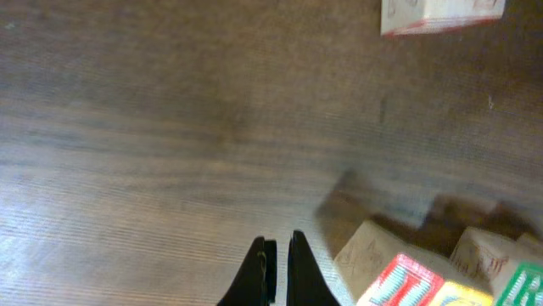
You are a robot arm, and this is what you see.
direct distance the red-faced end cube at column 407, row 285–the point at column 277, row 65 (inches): 4
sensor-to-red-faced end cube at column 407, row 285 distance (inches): 5
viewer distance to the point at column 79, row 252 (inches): 5
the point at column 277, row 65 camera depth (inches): 5
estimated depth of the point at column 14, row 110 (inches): 4
